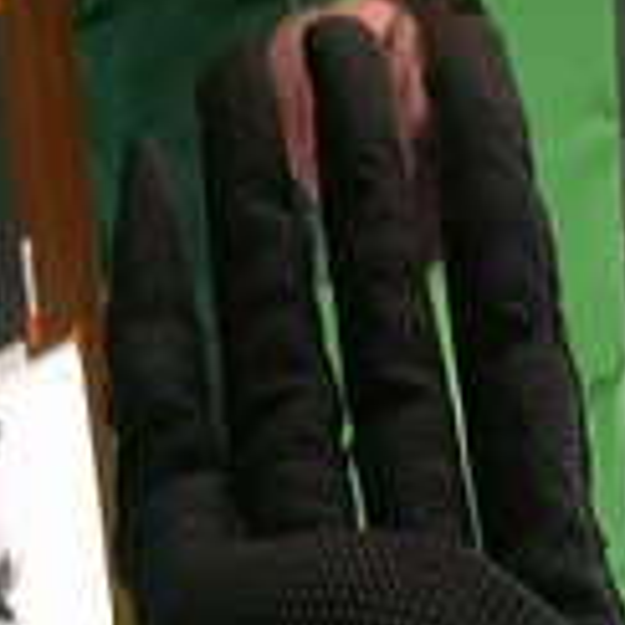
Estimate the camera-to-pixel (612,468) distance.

164.3 centimeters

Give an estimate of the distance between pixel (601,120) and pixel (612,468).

58.2 centimeters

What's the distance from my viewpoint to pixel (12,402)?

33.9 centimeters

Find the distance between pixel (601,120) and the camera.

150.4 centimeters

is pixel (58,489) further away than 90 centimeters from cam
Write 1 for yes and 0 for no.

0

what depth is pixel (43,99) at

42.0 centimeters

